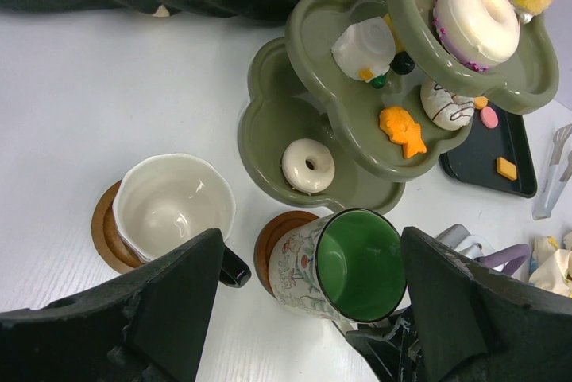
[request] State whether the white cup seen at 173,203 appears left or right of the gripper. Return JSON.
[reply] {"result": "left"}
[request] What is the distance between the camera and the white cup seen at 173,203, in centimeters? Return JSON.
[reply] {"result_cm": 33.8}
